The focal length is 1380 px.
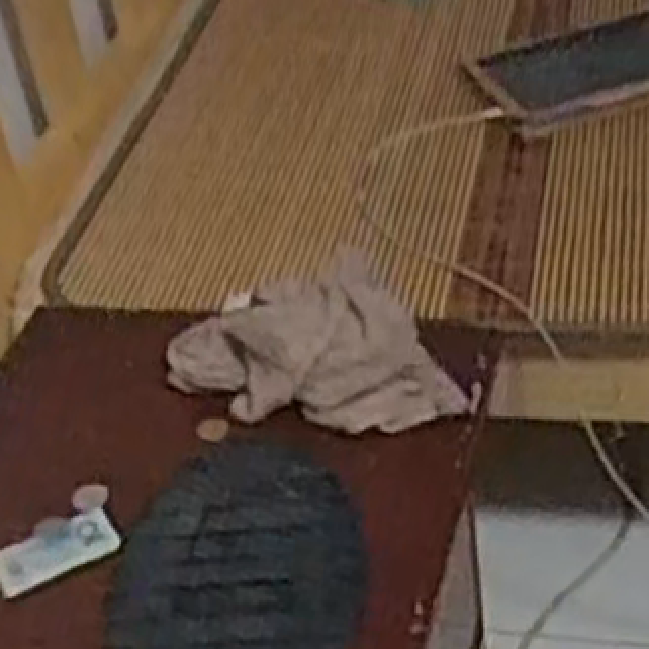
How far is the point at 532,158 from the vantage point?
1144 mm

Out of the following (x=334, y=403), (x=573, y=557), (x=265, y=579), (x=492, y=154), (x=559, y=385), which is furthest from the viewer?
(x=573, y=557)

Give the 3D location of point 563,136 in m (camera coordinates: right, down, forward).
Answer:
(0.197, -0.155, 1.141)

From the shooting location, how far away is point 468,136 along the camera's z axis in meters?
1.152

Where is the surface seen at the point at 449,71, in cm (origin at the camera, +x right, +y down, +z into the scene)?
(11.2, -22.6, 123.5)

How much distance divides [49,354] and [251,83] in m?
0.388

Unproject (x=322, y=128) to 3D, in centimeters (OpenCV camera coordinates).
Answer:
(-0.2, -17.1, 120.1)

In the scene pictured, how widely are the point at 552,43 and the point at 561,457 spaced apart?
15.29 inches

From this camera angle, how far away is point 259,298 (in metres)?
0.808

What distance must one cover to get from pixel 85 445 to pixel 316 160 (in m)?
0.488

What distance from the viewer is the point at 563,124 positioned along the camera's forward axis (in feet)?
3.772

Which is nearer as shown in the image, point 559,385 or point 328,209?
point 559,385

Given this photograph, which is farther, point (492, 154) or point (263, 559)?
point (492, 154)

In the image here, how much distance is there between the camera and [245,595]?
2.294ft

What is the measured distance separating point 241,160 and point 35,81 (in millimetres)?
205

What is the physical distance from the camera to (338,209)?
47.16 inches

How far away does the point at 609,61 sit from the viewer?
1.305m

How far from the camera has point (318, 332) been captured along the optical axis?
78.3cm

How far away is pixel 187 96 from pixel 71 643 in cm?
58.8

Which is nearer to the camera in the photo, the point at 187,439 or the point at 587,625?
the point at 187,439

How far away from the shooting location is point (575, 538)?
1.303 m

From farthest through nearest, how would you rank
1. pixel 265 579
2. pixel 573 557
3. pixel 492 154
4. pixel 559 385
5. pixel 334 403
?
1. pixel 573 557
2. pixel 492 154
3. pixel 559 385
4. pixel 334 403
5. pixel 265 579

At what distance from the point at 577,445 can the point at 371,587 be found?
431 mm
